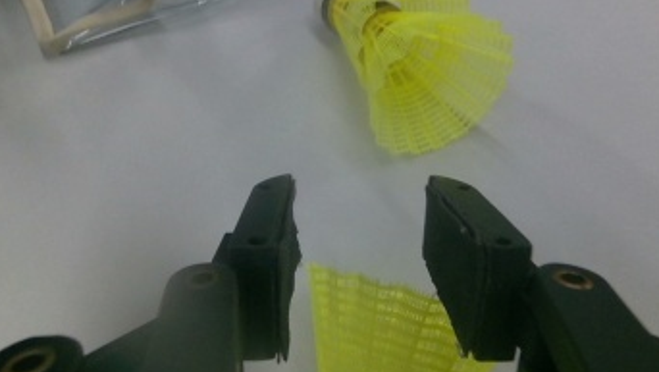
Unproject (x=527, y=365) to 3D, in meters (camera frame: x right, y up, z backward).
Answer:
(0.033, -0.030, -0.069)

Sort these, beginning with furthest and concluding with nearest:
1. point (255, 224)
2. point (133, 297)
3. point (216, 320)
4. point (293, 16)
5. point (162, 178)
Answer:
point (293, 16), point (162, 178), point (133, 297), point (255, 224), point (216, 320)

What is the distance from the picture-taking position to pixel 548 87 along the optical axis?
213 mm

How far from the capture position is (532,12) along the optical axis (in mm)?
242

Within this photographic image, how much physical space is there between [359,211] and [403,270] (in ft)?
0.103

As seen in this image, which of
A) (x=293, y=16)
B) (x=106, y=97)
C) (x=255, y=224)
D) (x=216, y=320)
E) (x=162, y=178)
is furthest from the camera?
(x=293, y=16)

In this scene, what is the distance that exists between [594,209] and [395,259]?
8.8 centimetres

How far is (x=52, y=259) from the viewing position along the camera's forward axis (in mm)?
173

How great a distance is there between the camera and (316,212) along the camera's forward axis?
0.593ft

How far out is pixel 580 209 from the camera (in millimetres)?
178

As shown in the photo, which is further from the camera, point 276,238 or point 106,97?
point 106,97

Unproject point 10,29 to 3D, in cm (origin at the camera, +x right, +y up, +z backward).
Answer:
(-19.4, 9.5, -24.9)

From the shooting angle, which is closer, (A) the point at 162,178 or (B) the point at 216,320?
(B) the point at 216,320

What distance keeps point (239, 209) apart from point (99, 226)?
0.061 m

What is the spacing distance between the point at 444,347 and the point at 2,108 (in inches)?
9.58

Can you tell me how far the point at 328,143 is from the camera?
0.199 metres

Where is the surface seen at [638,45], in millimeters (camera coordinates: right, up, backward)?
(167, 76, -226)

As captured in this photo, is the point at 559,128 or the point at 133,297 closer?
the point at 133,297

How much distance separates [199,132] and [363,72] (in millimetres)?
85

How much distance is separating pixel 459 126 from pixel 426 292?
8.1 cm

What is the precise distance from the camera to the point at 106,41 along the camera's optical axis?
0.240 metres

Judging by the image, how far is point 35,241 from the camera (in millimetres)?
177

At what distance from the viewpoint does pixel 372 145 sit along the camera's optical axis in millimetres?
198
